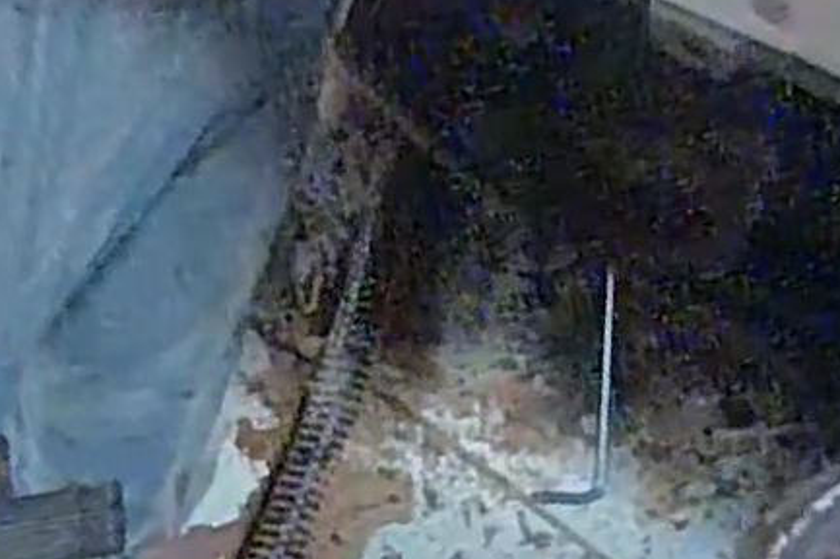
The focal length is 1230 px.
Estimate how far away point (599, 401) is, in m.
0.628
